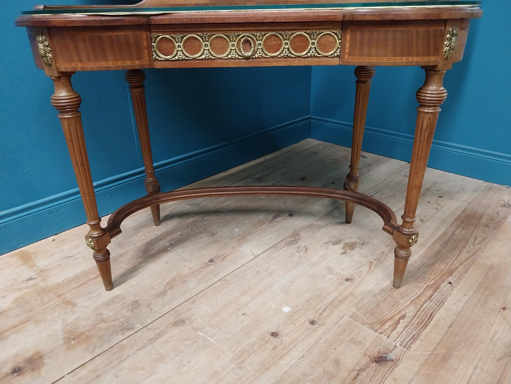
Which is larger in absolute terms, the tapered leg foot at [400, 264] or the fluted tapered leg at [417, 166]?
=> the fluted tapered leg
Range to the fluted tapered leg at [417, 166]? Round it.
=> approximately 1.3 meters
What is the true length of the drawer front at [393, 43], not its size in pixels? Round it.
=> approximately 0.2 meters
Which is nearer in depth, the drawer front at [393, 43] or the tapered leg foot at [400, 264]?
=> the drawer front
